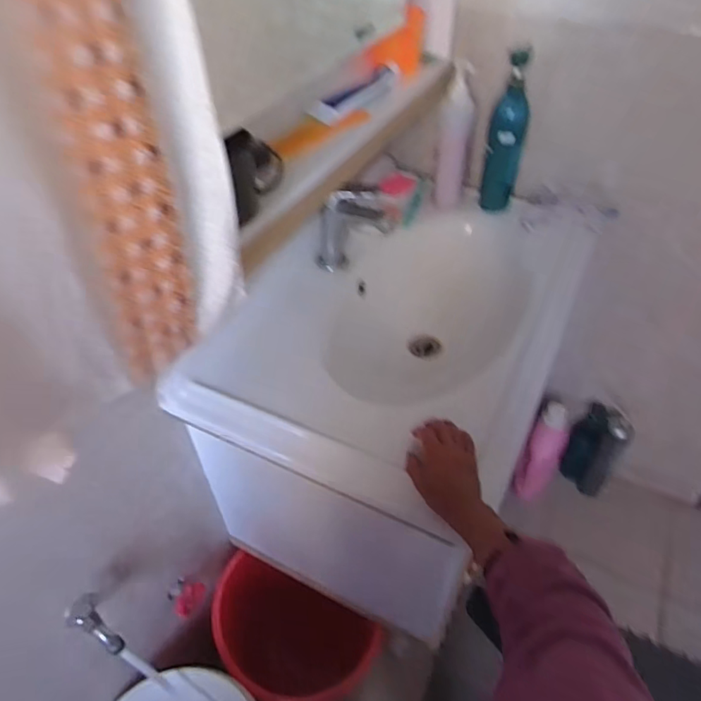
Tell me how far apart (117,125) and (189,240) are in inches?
4.16

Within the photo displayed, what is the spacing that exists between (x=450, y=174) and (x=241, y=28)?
1.879ft

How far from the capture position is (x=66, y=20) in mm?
279

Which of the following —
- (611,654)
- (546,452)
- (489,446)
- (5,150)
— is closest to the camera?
(5,150)

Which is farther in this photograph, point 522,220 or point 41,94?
point 522,220

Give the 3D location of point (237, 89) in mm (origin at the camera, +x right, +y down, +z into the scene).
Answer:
(-262, -605, 1233)

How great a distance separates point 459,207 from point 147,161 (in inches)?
33.28

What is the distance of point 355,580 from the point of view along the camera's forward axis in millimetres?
960

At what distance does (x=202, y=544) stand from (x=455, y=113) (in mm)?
960

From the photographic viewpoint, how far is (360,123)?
0.829 meters

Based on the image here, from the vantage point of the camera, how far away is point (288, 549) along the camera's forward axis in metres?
1.008

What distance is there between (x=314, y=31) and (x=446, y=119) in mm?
350

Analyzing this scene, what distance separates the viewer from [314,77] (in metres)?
1.157

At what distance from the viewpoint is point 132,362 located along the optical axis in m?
0.412

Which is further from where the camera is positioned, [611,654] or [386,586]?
[386,586]

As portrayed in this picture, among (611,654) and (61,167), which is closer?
(61,167)

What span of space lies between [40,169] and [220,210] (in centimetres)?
15.0

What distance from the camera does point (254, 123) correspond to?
1265 millimetres

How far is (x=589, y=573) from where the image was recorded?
1456 millimetres

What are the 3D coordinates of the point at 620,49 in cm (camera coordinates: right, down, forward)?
(49.0, -54.6, 96.6)

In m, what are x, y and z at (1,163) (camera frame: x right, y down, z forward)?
(-0.180, -0.096, 0.275)

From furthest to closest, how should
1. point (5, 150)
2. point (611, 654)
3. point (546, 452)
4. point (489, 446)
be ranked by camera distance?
point (546, 452)
point (489, 446)
point (611, 654)
point (5, 150)

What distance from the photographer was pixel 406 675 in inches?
47.31
